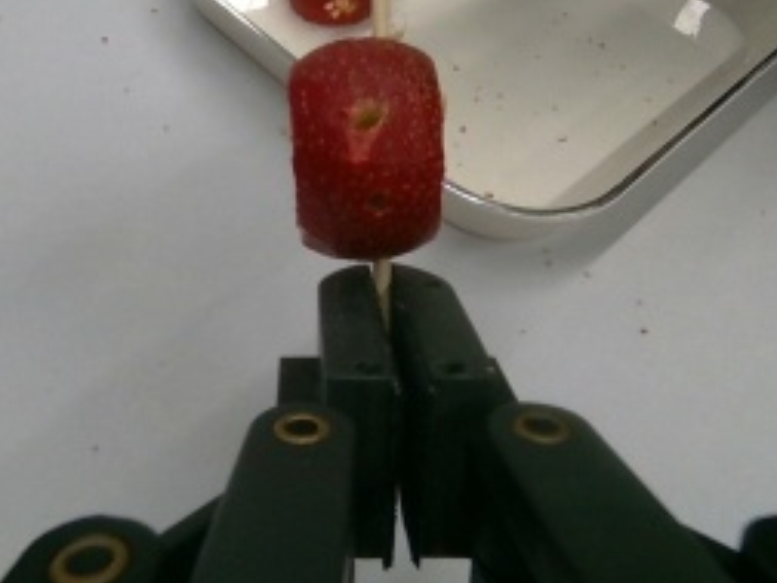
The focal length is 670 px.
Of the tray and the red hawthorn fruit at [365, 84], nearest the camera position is the red hawthorn fruit.
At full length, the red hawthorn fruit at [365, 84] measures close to 1 inch.
